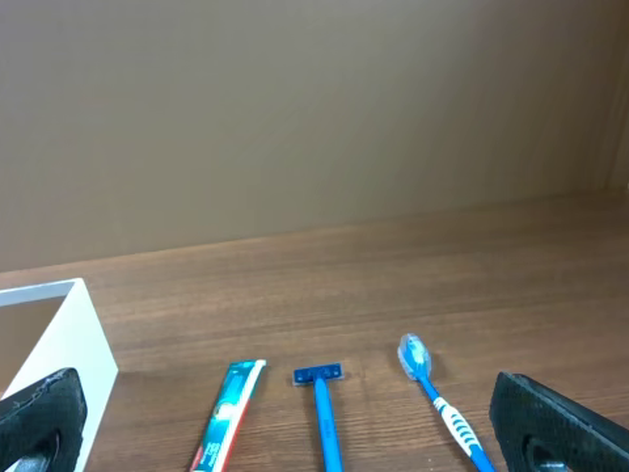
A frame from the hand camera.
How far forward must the end effector still travel before its fingertips draw even with the toothpaste tube (centimeters)?
=> The toothpaste tube is 20.4 cm ahead.
Along the viewing direction, how far away is the blue toothbrush at pixel [414, 358] (centimeters)?
=> 34.1 cm, roughly.
Is the box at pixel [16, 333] at a distance of less than 46 cm from the tips of the gripper fingers? Yes or no?
=> Yes
How far is the blue razor at pixel [319, 374] from where the picture was taken (centimeters)?
=> Its depth is about 35.1 cm.
need to line the fingers up with the blue razor at pixel [319, 374], which way, left or right?
=> Right!
Is the blue toothbrush at pixel [414, 358] left or right of the robot hand?
=> Pretty sure it's right.
